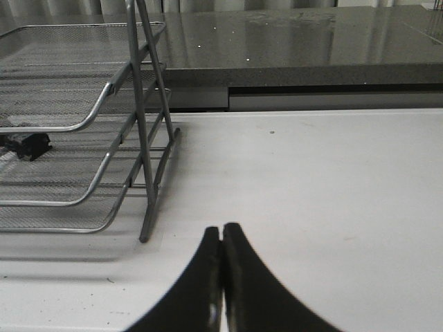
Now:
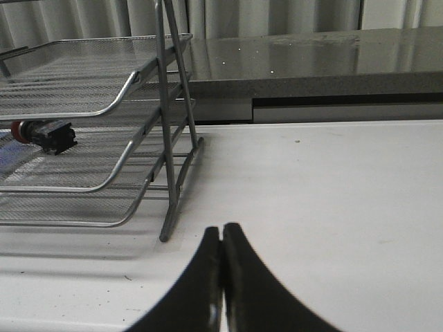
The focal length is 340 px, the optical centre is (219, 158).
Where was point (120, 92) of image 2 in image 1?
[95, 105]
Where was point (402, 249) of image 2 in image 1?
[363, 245]
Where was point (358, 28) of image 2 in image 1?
[335, 5]
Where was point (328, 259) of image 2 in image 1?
[297, 256]
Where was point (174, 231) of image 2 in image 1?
[153, 231]
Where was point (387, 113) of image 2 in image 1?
[358, 102]
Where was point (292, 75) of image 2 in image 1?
[267, 64]
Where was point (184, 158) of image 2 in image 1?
[161, 153]
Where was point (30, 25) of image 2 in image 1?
out of view
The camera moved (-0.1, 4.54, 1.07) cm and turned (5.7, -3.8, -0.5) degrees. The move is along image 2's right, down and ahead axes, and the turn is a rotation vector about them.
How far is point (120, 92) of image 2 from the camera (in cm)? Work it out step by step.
Match in image 1: (95, 105)
Lens distortion: small
Without the rotation = (95, 105) rotated by (-5.7, 3.8, 0.5) degrees = (121, 139)
Disparity in y = 139 - 92 = 47 px
Pixels from centre = 139 - 158 = -19 px
Depth = (focal length × move down - pixels from centre × move ahead) / disparity = (340 × 4.54 - (-19) × 1.07) / 47 = (1543.6 - (-20.33)) / 47 = 1563.93 / 47 = 33.3 cm
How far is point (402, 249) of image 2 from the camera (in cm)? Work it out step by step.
Match in image 1: (363, 245)
Lens distortion: small
Without the rotation = (363, 245) rotated by (-5.7, 3.8, 0.5) degrees = (395, 287)
Disparity in y = 287 - 249 = 38 px
Pixels from centre = 287 - 158 = 129 px
Depth = (focal length × move down - pixels from centre × move ahead) / disparity = (340 × 4.54 - 129 × 1.07) / 38 = (1543.6 - 138.03) / 38 = 1405.57 / 38 = 37.0 cm
